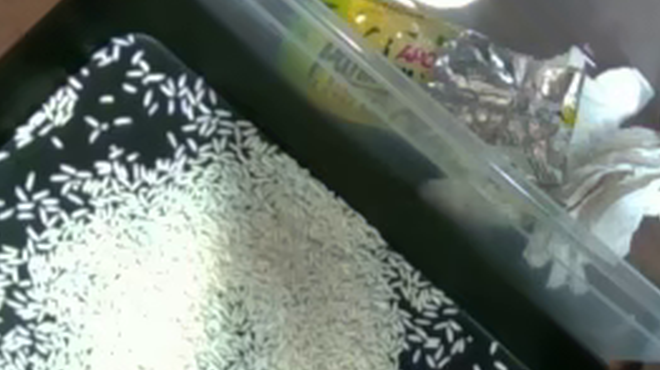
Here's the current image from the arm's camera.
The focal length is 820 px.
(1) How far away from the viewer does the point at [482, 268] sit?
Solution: ~334 millimetres
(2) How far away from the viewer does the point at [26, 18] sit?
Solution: ~338 millimetres
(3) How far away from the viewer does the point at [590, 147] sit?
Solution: ~347 millimetres
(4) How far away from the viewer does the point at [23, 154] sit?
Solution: ~324 millimetres
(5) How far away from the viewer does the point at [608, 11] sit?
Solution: ~364 millimetres
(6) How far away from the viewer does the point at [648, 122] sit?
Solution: ~379 millimetres
